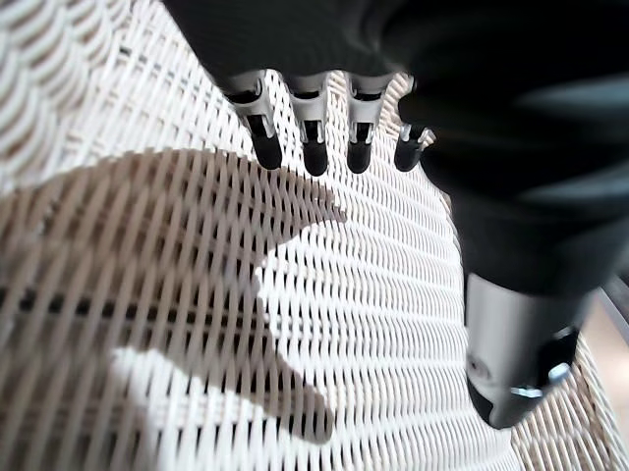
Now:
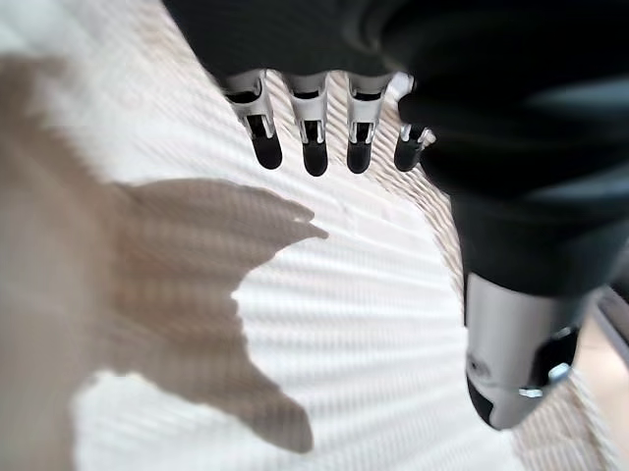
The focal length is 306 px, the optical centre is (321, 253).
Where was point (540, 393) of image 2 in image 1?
on the gripper
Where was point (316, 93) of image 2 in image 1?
on the gripper
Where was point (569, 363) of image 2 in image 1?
on the gripper
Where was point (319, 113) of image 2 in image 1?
on the gripper
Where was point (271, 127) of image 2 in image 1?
on the gripper
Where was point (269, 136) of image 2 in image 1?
on the gripper
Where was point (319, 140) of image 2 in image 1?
on the gripper
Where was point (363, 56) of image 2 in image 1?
on the gripper
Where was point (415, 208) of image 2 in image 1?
hidden
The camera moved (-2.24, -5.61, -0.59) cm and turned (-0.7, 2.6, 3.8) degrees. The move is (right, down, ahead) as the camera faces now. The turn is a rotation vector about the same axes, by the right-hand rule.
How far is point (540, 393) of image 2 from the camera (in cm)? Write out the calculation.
In image 1: it moves with the camera, so can't triangulate
Estimated depth ≈ 7.2 cm
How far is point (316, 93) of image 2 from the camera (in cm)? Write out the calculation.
In image 1: it moves with the camera, so can't triangulate
Estimated depth ≈ 11.9 cm
